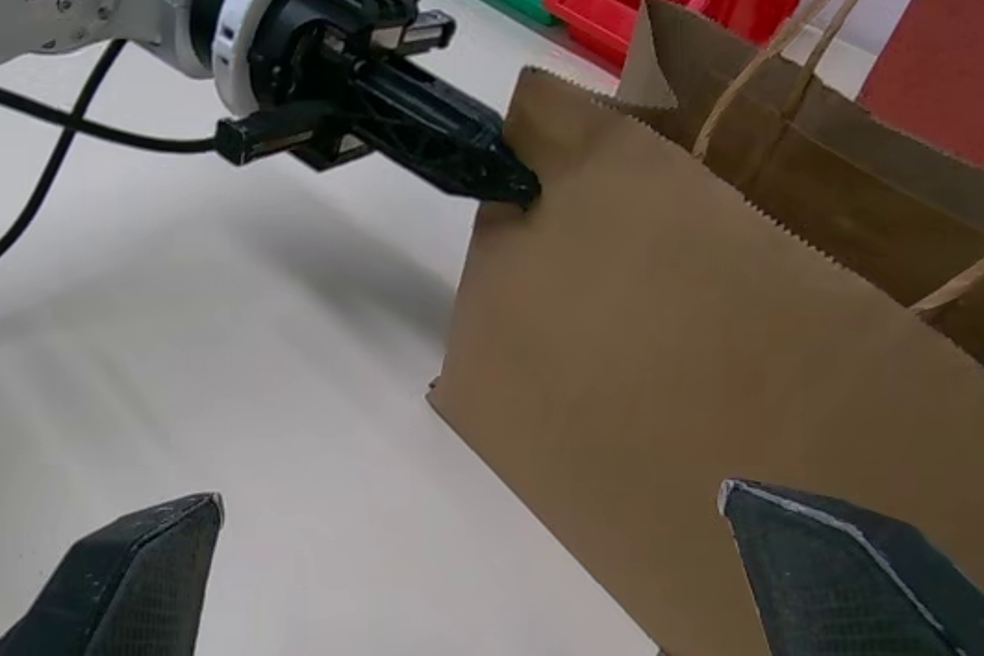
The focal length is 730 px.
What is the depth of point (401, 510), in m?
0.298
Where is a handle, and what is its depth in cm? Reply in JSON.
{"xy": [790, 106], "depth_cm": 25.6}
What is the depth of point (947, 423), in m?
0.164
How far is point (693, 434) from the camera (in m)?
0.223
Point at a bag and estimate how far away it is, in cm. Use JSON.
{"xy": [655, 347], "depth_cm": 22.5}
